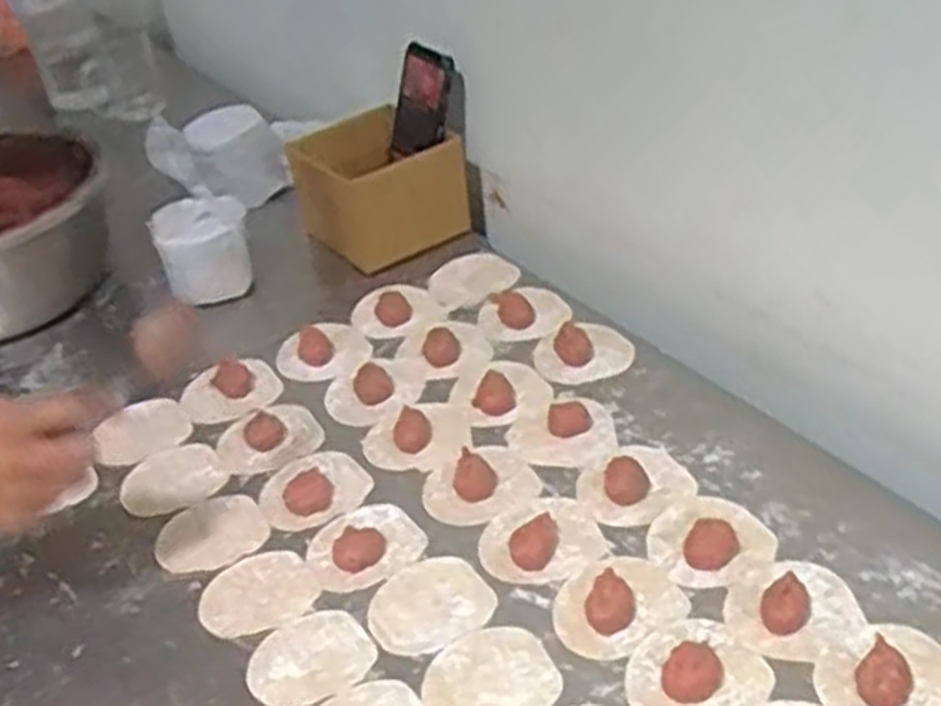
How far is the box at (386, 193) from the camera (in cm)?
102.4
